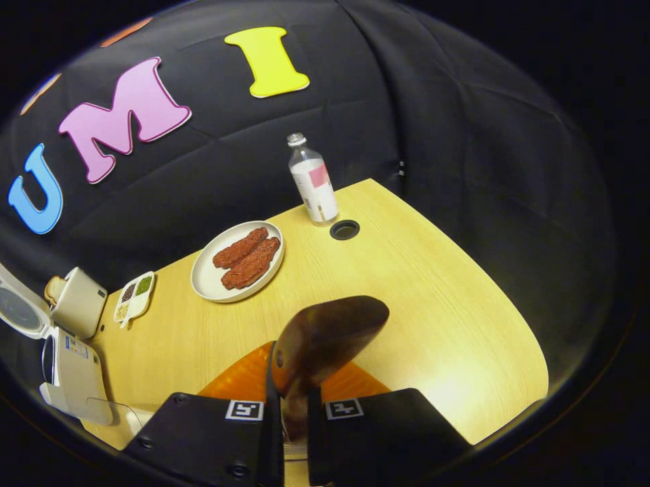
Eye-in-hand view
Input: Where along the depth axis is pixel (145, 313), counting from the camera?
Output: Roughly 34.5 cm
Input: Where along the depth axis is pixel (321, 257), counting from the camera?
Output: Roughly 35.9 cm
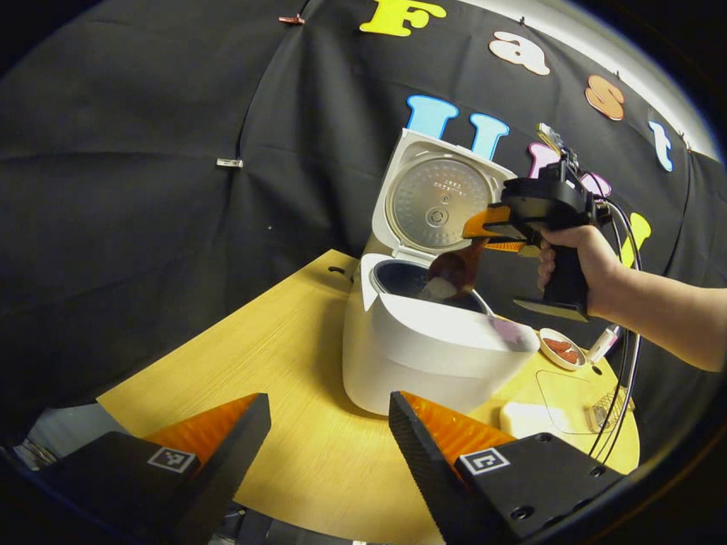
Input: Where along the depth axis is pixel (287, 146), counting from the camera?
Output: Roughly 79.4 cm
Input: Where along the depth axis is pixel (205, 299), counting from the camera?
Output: Roughly 88.4 cm
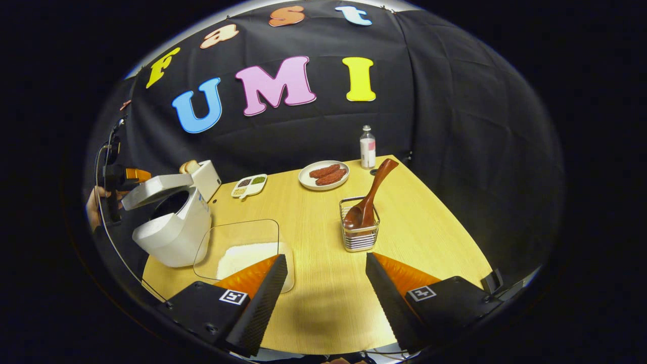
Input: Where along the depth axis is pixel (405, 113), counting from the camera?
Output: Roughly 78.4 cm
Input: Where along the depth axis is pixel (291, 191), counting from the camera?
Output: Roughly 60.0 cm
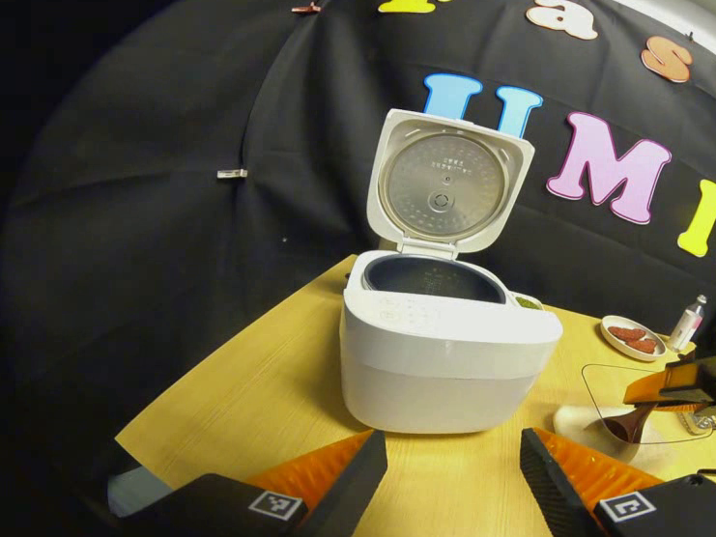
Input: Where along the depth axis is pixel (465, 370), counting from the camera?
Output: Roughly 25.6 cm
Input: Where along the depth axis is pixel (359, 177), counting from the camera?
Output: Roughly 86.3 cm
